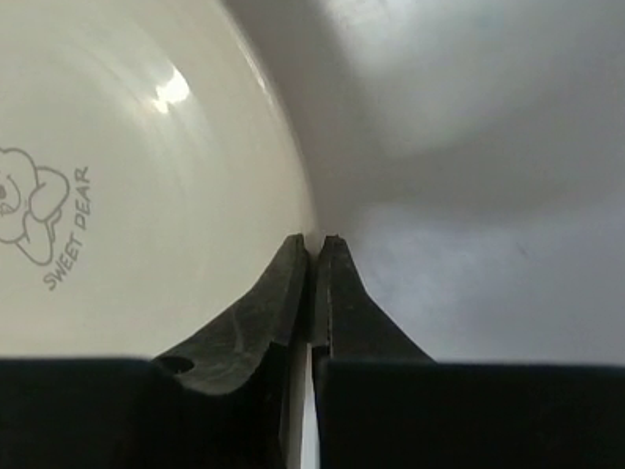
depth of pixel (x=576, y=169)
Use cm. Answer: 14.6 cm from the camera.
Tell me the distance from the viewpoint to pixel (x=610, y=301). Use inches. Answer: About 6.2 in from the camera.
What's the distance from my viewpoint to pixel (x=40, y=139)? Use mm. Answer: Pixel (x=40, y=139) sits about 176 mm away.
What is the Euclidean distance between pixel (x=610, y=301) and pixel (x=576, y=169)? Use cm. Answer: About 3.7 cm apart.
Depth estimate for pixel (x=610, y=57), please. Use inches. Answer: The camera is 5.3 in from pixel (x=610, y=57).
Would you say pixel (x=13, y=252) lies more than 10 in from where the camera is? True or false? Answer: False
